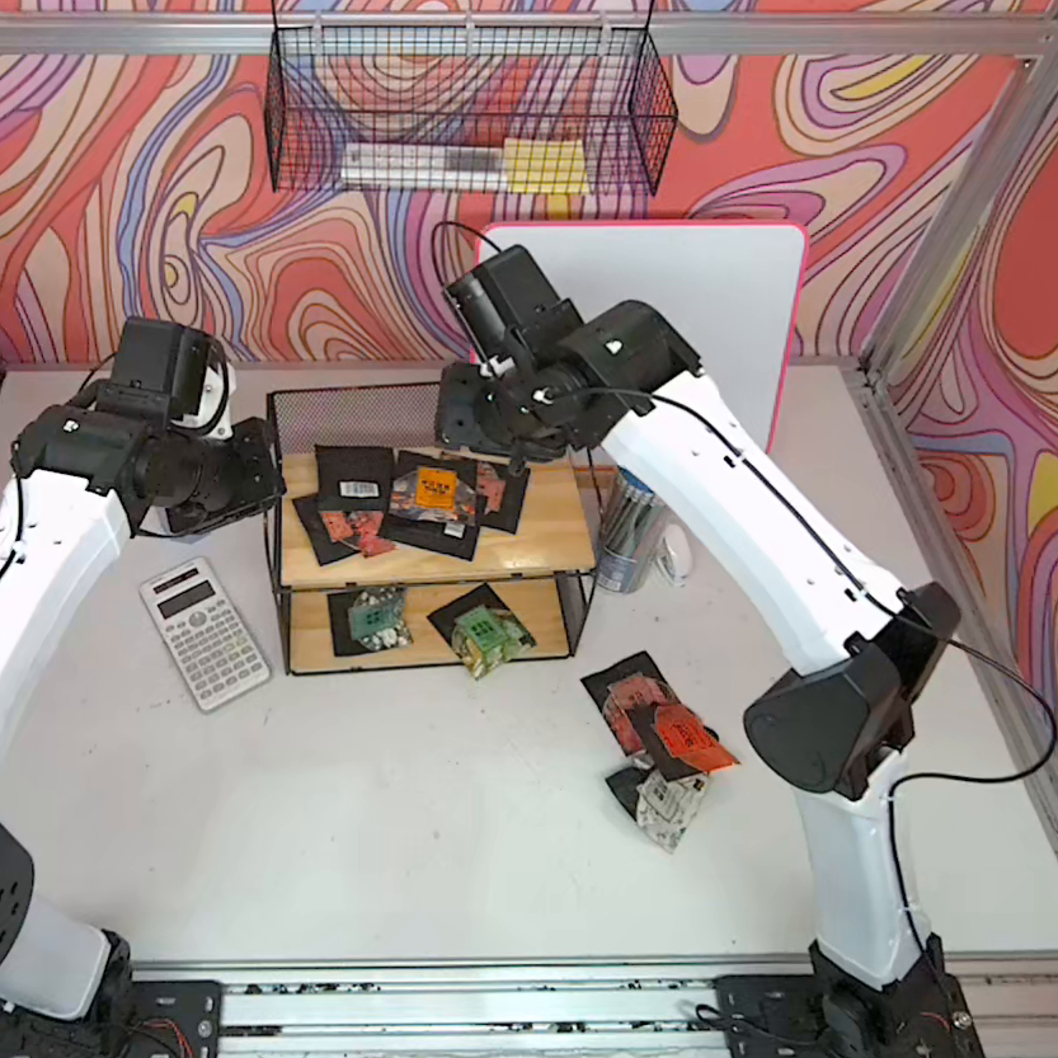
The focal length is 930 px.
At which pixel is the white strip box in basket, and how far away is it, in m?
(367, 170), 0.836 m
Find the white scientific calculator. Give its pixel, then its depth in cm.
(200, 628), 97.1 cm
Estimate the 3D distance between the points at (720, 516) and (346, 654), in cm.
51.2
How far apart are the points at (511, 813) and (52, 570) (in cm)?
53.9
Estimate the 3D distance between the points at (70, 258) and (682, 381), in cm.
83.4
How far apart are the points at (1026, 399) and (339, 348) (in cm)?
78.9
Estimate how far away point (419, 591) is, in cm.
99.3
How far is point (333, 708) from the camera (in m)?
0.93
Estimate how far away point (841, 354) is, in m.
1.26
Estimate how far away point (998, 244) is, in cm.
102.9
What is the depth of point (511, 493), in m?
0.89
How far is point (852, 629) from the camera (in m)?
0.50
